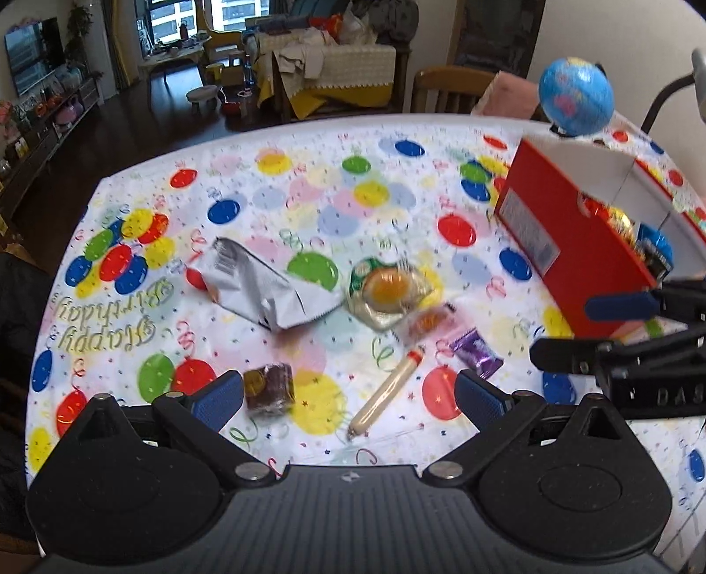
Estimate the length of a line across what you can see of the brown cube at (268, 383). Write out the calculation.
Physical size ≈ 3.5 cm
Endpoints: (266, 365), (272, 416)
Apparent size = √((272 - 266)² + (416 - 365)²) = 51 px
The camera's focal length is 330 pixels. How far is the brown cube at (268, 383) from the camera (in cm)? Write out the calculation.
Depth = focal length · physical size / apparent size = 330 · 3.5 / 51 = 22.6 cm
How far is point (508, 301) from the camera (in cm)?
29.3
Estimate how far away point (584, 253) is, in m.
0.246
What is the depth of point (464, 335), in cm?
26.9
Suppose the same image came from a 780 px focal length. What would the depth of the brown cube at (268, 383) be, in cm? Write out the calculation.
Depth = focal length · physical size / apparent size = 780 · 3.5 / 51 = 53.5 cm
